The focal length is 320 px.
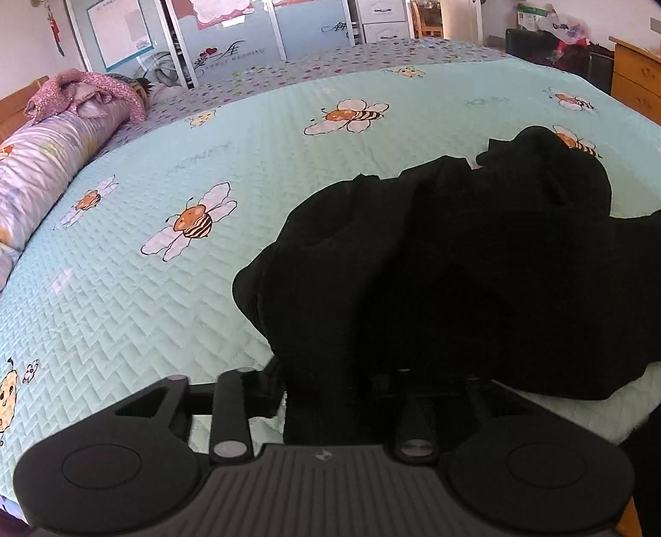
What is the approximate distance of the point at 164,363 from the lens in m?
0.222

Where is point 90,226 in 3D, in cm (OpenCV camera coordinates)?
(-42.0, -7.7, 43.5)

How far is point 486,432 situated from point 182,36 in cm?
253.6

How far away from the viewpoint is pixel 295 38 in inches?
72.91

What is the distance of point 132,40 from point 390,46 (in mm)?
1838

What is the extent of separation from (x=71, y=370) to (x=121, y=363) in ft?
0.253

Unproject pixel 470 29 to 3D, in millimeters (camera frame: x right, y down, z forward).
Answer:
(1221, -2086, 1961)

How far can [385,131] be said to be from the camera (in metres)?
0.444

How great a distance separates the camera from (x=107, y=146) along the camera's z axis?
920 mm

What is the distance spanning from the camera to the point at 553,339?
13.8 centimetres

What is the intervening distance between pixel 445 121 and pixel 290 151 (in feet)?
0.821

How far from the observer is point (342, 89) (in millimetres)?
661

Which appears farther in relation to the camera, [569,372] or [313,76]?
[313,76]

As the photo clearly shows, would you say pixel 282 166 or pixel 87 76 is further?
pixel 87 76

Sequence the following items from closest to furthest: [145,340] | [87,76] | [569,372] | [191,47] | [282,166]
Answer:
[569,372]
[145,340]
[282,166]
[87,76]
[191,47]

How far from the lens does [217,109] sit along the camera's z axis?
76.2 cm

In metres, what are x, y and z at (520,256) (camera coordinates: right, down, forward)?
(0.099, -0.007, 0.145)

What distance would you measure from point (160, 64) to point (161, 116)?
4.358 ft

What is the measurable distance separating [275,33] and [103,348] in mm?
2353

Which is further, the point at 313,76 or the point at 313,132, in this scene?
the point at 313,76

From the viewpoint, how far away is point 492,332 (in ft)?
0.467

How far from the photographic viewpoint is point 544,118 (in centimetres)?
43.6

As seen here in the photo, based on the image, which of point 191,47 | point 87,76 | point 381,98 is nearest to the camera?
point 381,98
